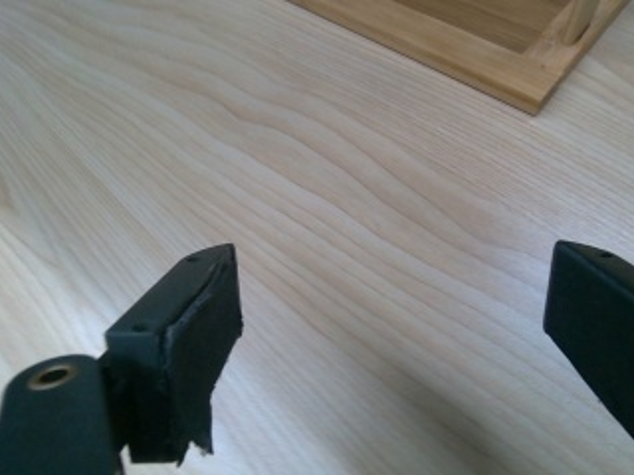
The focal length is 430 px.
> How far is the surface at x=48, y=380 from me, looking through this camera?
6.6 centimetres
> Between the surface at x=464, y=394 and the surface at x=397, y=179, how far is it?
9.1 centimetres
> Camera-to-surface at x=347, y=22 range?
23.0 centimetres
> How far is the surface at x=415, y=305 from me, looking through this camera?
15.8 centimetres
> Which is nearer in depth, the surface at x=248, y=274 or the surface at x=464, y=394?
the surface at x=464, y=394
> If you measured straight from the surface at x=347, y=22 to the surface at x=415, y=305 with a ruler, what would you get?
16.0 centimetres
> The surface at x=236, y=208 — depth?
19.5 centimetres
> How far back from the lens is the surface at x=397, y=179?
18.4 centimetres
